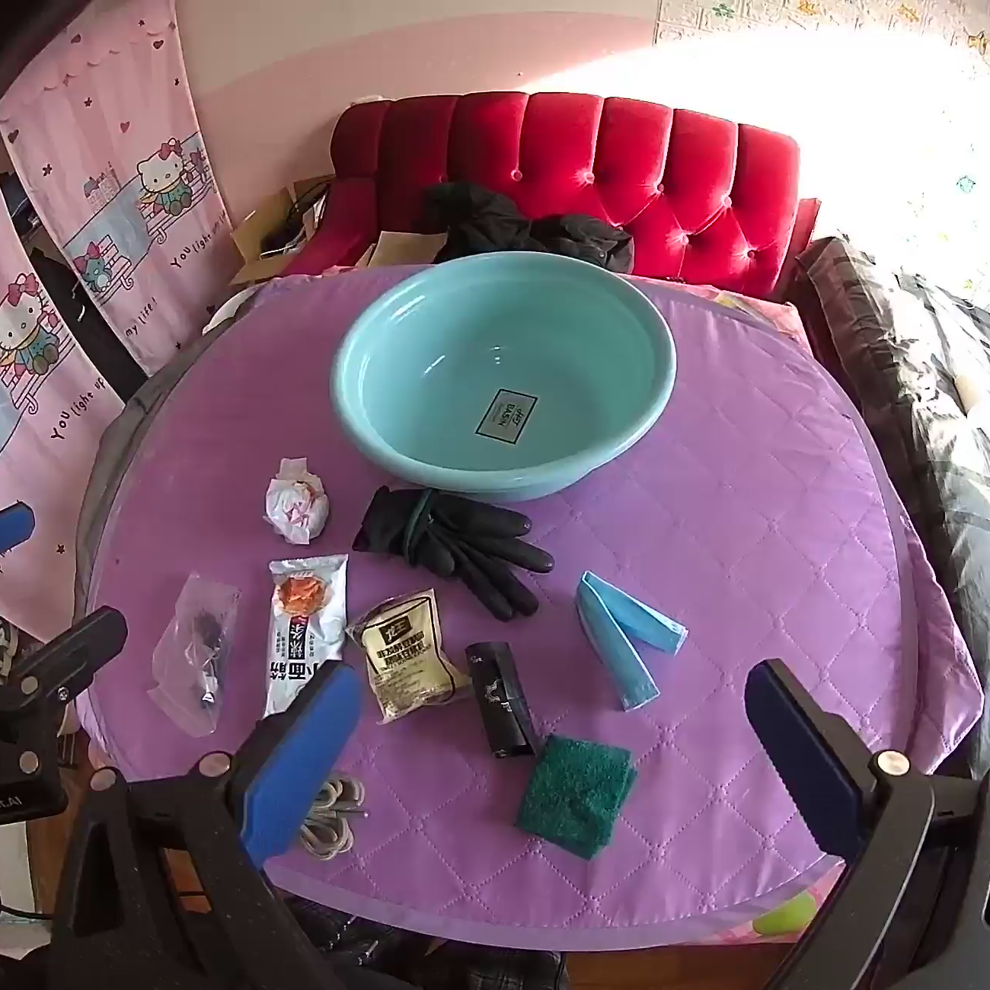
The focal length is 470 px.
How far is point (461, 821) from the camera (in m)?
0.271
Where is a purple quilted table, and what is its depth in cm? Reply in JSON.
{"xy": [756, 533], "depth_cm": 36.5}
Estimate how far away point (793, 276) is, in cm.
113.7
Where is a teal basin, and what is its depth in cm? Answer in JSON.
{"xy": [505, 384], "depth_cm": 43.5}
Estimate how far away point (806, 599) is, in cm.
33.6
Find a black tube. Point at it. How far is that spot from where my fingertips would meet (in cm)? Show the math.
Where the fingertips would meet: pixel (560, 657), depth ≈ 12.9 cm
Black tube: pixel (501, 700), depth ≈ 28.6 cm
Forward = object depth - fingertip depth = 28.6 - 12.9 = 15.7 cm
Right of the fingertips ≈ -3.7 cm
Down from the fingertips ≈ 7.4 cm
Distance = √(forward² + right² + down²) = √(15.7² + (-3.7)² + 7.4²) = 17.7 cm
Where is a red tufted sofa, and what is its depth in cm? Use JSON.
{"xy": [627, 176], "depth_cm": 90.2}
